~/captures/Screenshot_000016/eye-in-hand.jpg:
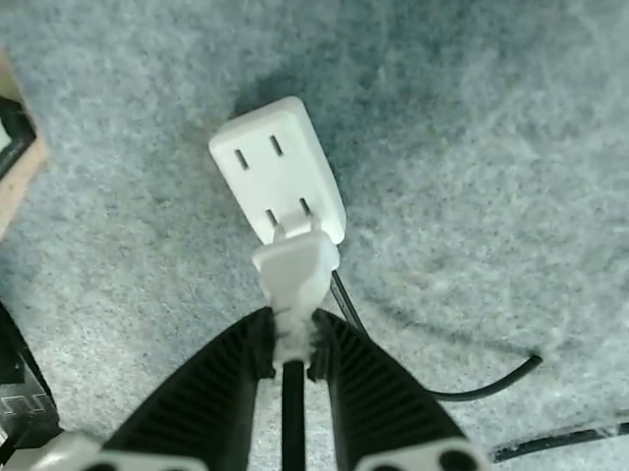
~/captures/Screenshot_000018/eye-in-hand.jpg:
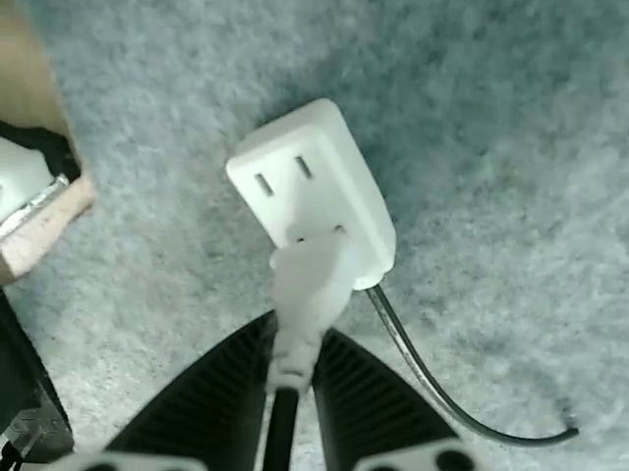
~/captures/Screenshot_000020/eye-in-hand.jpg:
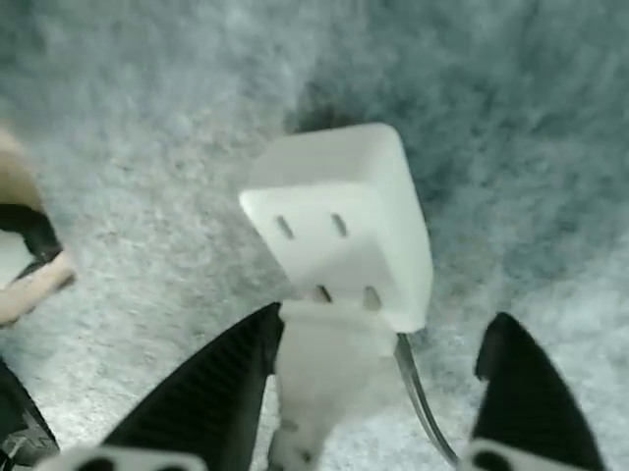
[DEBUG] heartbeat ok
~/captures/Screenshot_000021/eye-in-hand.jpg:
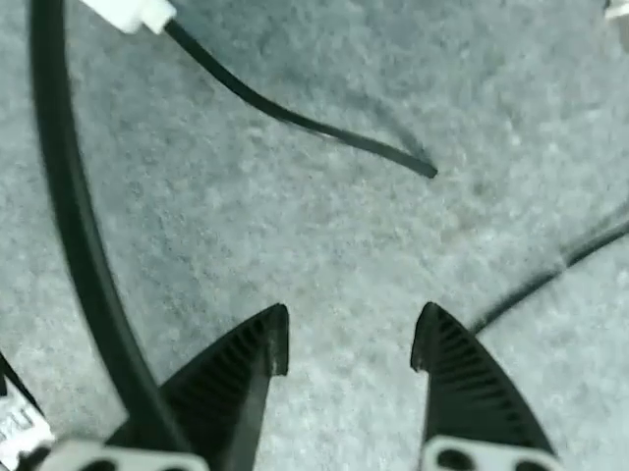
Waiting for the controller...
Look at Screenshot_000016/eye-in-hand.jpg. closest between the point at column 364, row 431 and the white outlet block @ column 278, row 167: the point at column 364, row 431
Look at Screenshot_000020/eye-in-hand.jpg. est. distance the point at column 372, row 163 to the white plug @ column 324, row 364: 4.7 centimetres
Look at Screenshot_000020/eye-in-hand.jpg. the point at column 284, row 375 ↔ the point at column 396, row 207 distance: 4.6 centimetres
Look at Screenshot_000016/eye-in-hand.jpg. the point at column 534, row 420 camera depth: 20.9 centimetres
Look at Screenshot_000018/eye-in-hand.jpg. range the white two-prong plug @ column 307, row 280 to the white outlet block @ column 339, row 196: 2.3 centimetres
